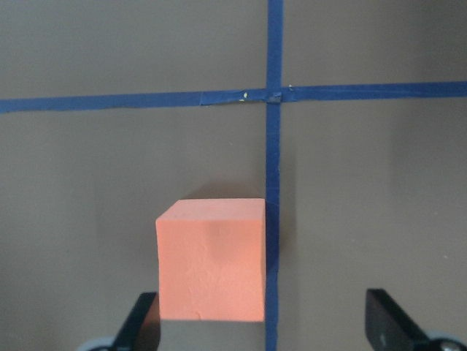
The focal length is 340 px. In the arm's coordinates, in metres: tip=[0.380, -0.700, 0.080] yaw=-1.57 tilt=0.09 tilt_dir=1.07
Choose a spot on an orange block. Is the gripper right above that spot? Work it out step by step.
Orange block: at (212, 259)
Spot straight below the gripper: (260, 279)
Error right in the picture: about -0.026 m
Error up in the picture: about 0.011 m
Picture right, in the arm's axes = (cos(yaw), sin(yaw)) = (cos(-1.57), sin(-1.57)) = (0.001, -1.000)
Picture up, in the arm's axes = (-sin(yaw), cos(yaw)) = (1.000, 0.001)
Move = error right * picture right + error up * picture up = -0.026 * (0.001, -1.000) + 0.011 * (1.000, 0.001) = (0.011, 0.026) m
New position = tip + move = (0.380, -0.700) + (0.011, 0.026) = (0.391, -0.674) m
Length of the move = sqrt(0.011^2 + 0.026^2) = 0.028 m
Lined up (within 0.02 m)? 0.028 >= 0.02, so no
